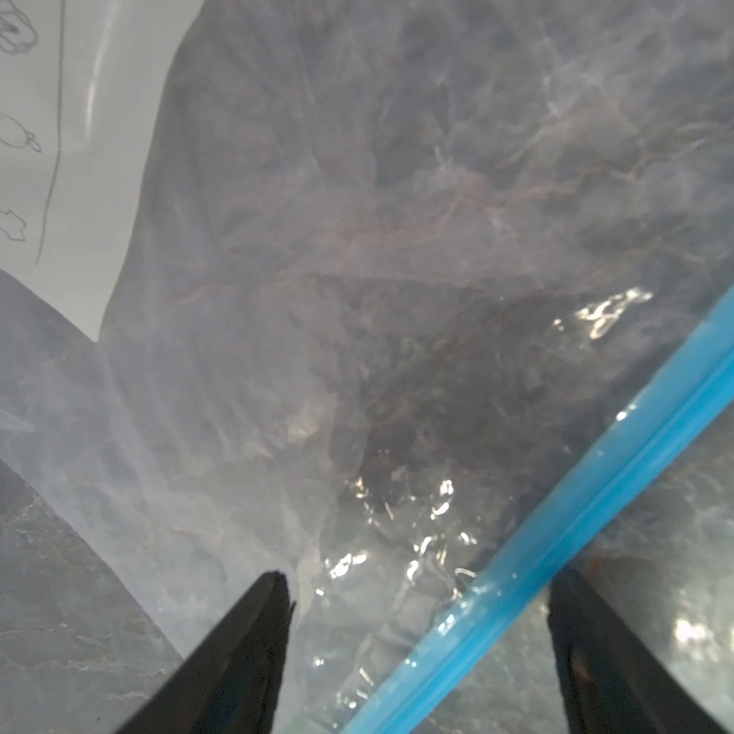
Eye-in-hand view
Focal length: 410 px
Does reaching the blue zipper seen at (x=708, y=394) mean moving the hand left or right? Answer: right
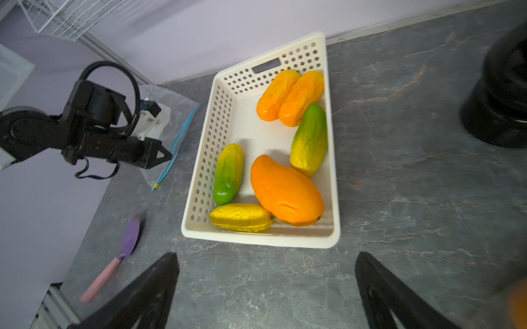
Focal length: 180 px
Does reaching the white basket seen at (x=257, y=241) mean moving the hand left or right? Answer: left
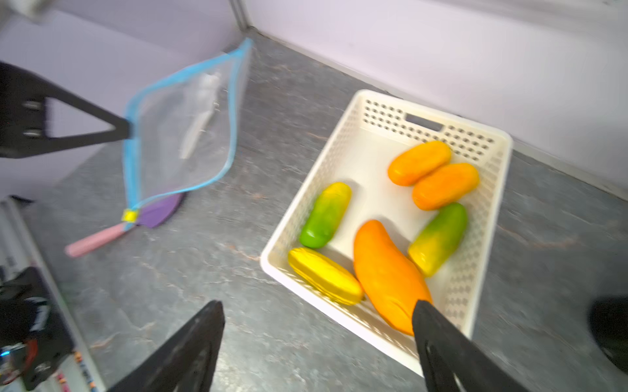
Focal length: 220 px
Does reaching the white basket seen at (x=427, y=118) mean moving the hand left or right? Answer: right
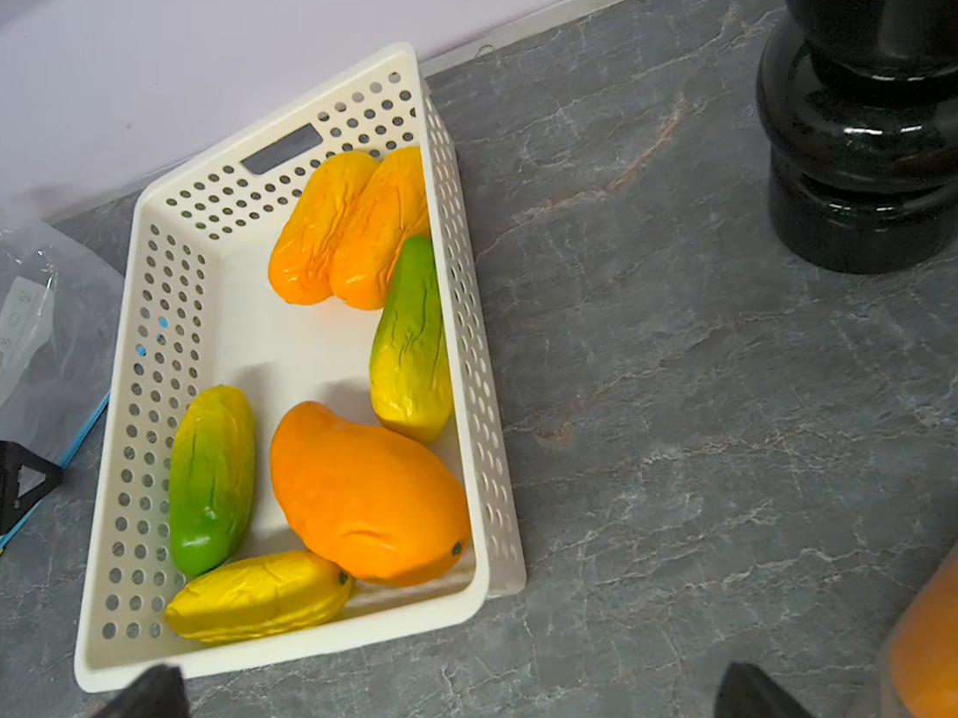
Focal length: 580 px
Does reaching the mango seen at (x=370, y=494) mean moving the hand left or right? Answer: left
